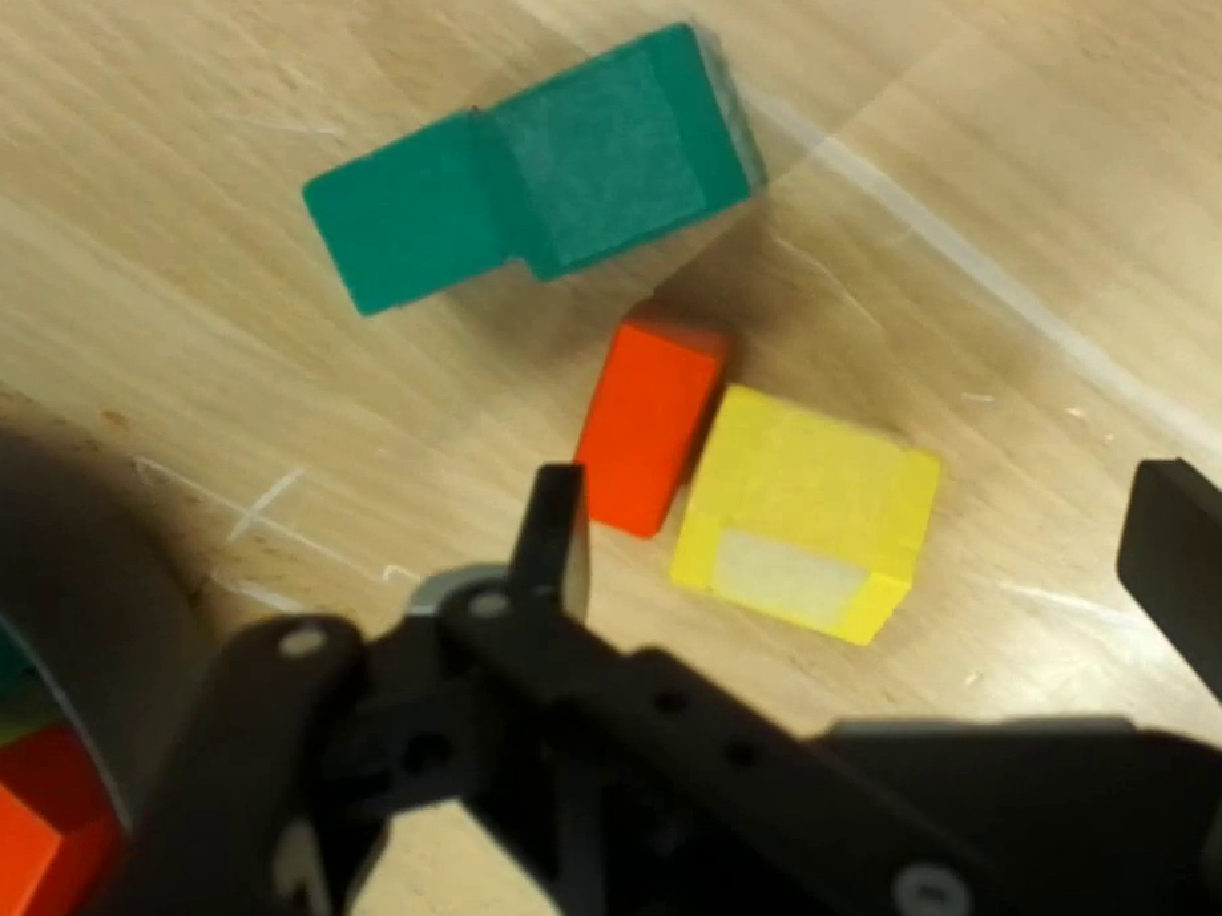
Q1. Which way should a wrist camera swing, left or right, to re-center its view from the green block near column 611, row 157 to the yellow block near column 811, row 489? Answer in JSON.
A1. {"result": "right"}

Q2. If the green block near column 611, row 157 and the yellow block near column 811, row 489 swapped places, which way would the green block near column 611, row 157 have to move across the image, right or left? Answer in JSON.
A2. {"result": "right"}

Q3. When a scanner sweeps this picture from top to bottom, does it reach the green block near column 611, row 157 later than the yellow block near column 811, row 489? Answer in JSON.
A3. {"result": "no"}

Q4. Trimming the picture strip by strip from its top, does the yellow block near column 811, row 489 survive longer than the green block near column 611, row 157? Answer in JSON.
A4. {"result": "yes"}

